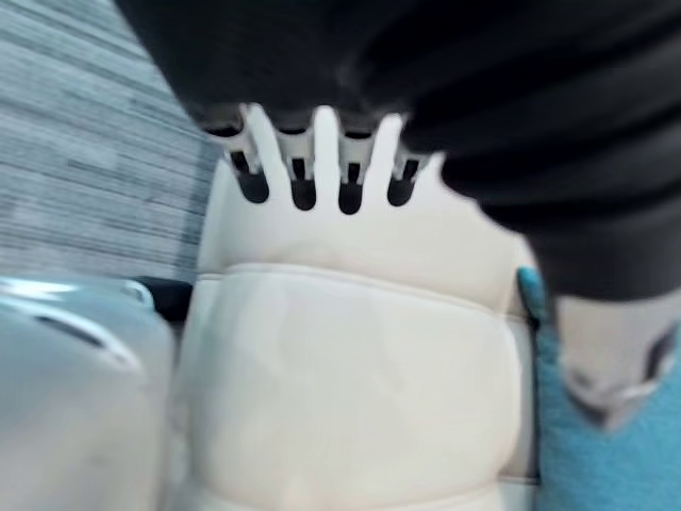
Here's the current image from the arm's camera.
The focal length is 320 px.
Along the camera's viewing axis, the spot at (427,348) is 32 centimetres out.
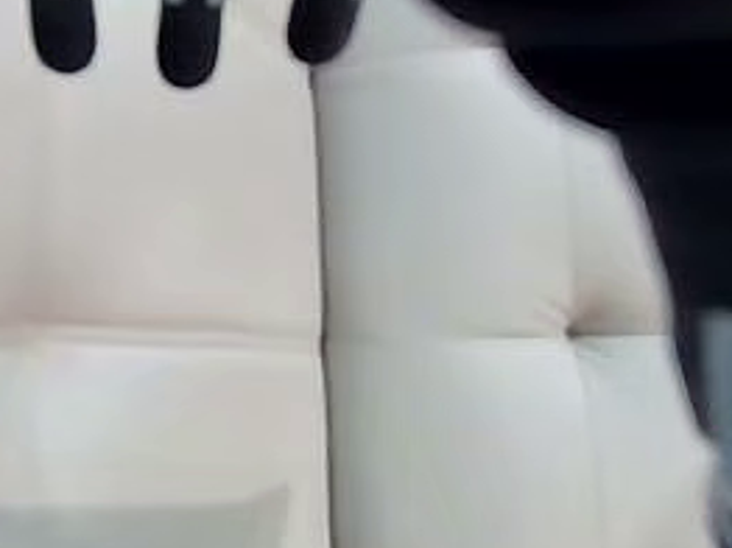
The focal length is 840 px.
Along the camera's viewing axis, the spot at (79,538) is 36 centimetres out.
